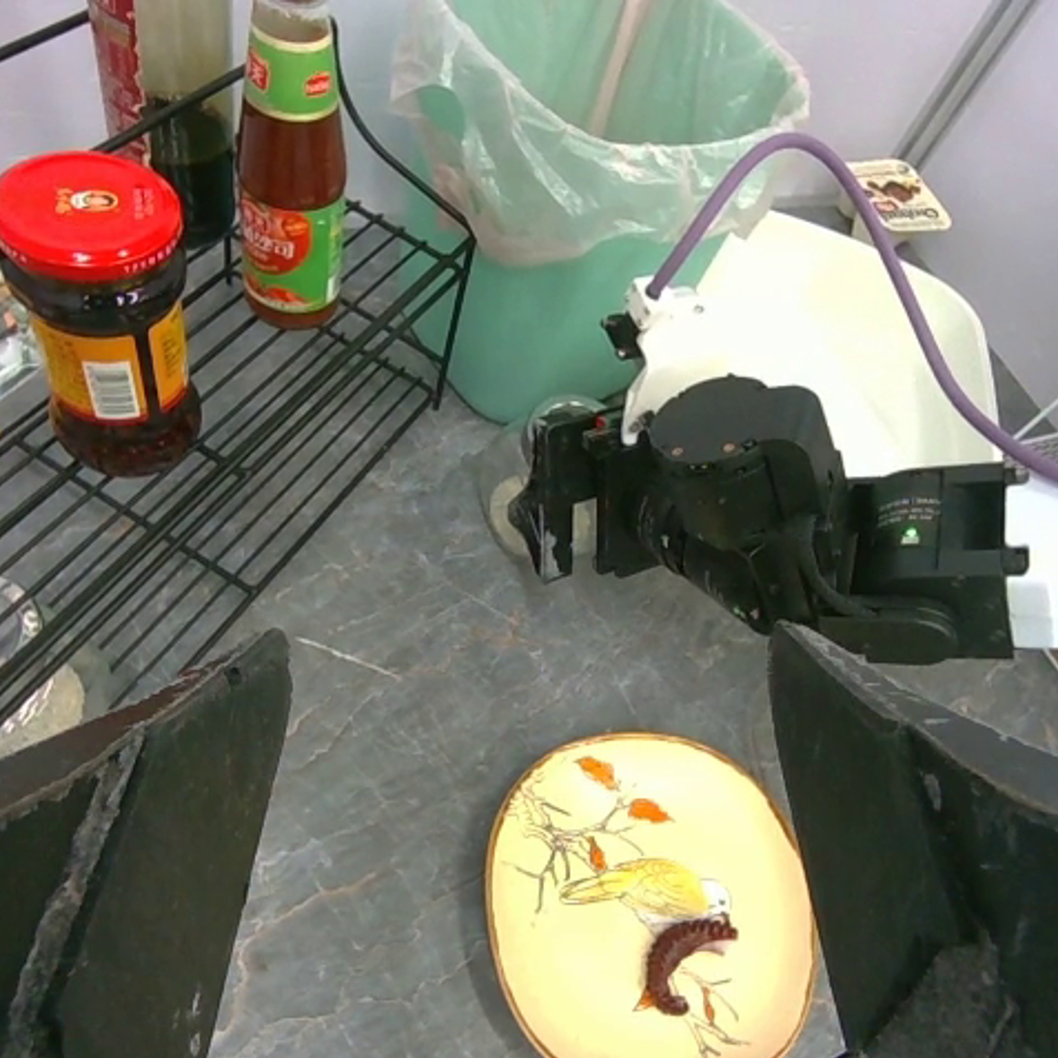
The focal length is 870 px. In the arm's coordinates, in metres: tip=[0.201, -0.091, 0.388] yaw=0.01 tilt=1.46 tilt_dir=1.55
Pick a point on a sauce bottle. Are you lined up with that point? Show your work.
Sauce bottle: at (291, 123)
Spot straight below the gripper: (365, 961)
Gap right in the image ≈ -0.084 m
Gap up in the image ≈ 0.305 m
Image right, in the arm's axes = (cos(yaw), sin(yaw)) = (cos(0.01), sin(0.01)) = (1.000, 0.010)
Image up, in the arm's axes = (-sin(yaw), cos(yaw)) = (-0.010, 1.000)
Move = gap right × image right + gap up × image up = -0.084 × (1.000, 0.010) + 0.305 × (-0.010, 1.000) = (-0.087, 0.304) m
Target = tip + move = (0.201, -0.091) + (-0.087, 0.304) = (0.114, 0.213) m
Distance to move = √((-0.087)² + 0.304²) = 0.316 m
Lined up (within 0.02 m)? 0.316 ≥ 0.02, so no
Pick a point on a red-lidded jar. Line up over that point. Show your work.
Red-lidded jar: at (85, 222)
Spot straight below the gripper: (365, 961)
Gap right in the image ≈ -0.142 m
Gap up in the image ≈ 0.202 m
Image right, in the arm's axes = (cos(yaw), sin(yaw)) = (cos(0.01), sin(0.01)) = (1.000, 0.010)
Image up, in the arm's axes = (-sin(yaw), cos(yaw)) = (-0.010, 1.000)
Move = gap right × image right + gap up × image up = -0.142 × (1.000, 0.010) + 0.202 × (-0.010, 1.000) = (-0.144, 0.201) m
Target = tip + move = (0.201, -0.091) + (-0.144, 0.201) = (0.057, 0.110) m
Distance to move = √((-0.144)² + 0.201²) = 0.247 m
Lined up before the move (within 0.02 m)? 0.247 ≥ 0.02, so no
